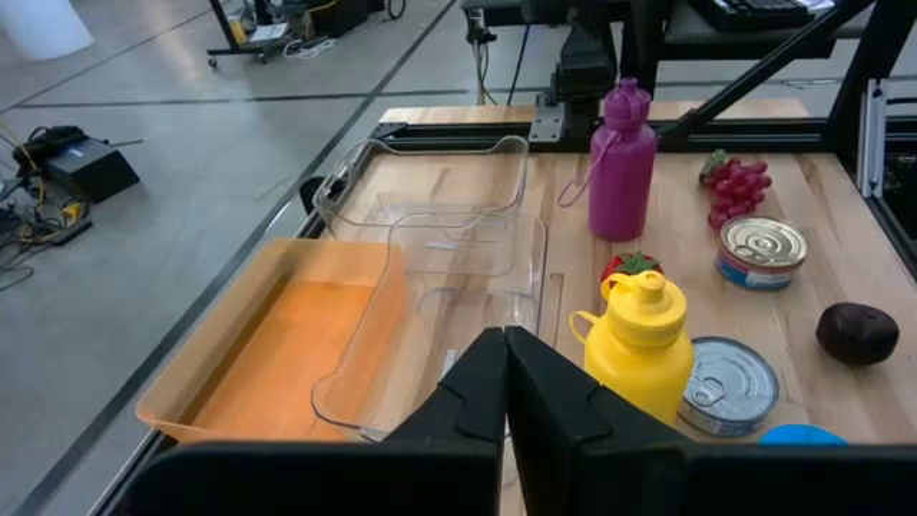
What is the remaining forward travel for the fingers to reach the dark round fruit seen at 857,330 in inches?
about 10 inches

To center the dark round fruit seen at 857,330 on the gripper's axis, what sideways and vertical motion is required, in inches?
right: 13 inches, then down: 5 inches

